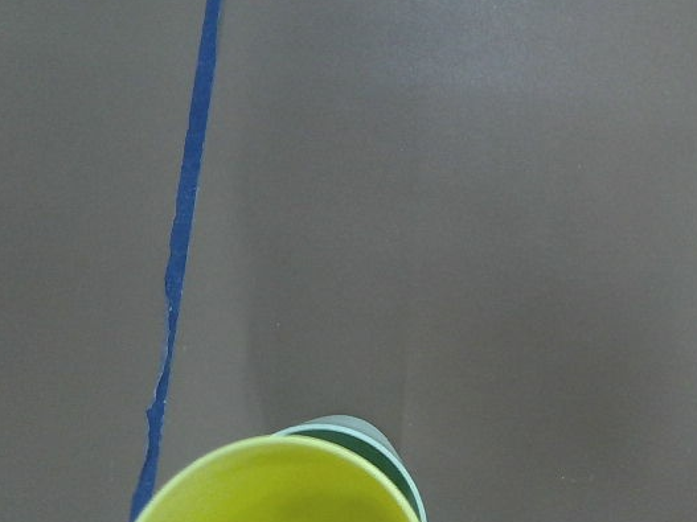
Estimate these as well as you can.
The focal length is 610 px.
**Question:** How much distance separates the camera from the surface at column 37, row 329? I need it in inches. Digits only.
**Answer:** 13

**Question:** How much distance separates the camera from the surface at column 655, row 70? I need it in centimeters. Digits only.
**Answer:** 31

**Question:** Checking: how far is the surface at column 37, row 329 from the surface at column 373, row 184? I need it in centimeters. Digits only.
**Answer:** 19

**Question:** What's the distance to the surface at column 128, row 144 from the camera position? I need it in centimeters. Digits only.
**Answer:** 33

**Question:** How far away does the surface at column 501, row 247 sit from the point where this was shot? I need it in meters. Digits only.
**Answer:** 0.31

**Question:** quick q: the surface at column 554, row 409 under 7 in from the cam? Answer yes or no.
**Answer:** No

